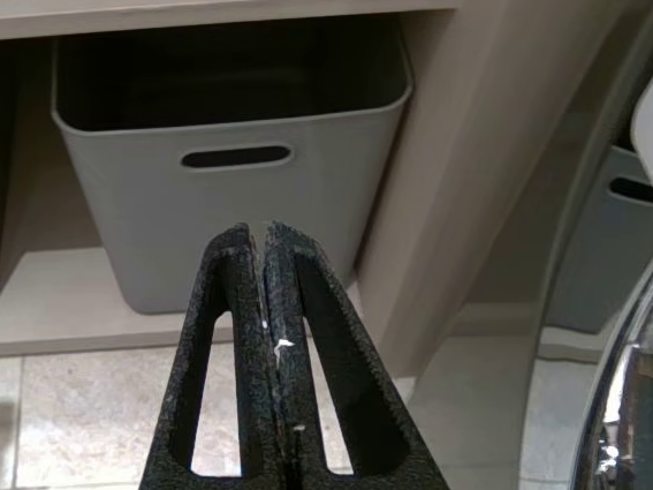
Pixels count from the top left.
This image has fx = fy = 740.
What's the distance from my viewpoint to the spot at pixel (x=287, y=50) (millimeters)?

876 mm, roughly.

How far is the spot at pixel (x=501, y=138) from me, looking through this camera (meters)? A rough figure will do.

The depth is 0.48 m.

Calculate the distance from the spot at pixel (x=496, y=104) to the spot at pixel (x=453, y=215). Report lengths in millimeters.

Roughly 112 mm.

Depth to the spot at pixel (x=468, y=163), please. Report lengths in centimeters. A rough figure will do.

Approximately 50 cm.

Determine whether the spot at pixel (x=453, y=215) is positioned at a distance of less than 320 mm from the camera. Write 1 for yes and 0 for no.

0

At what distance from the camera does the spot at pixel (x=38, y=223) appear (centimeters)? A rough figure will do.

About 81 cm from the camera.

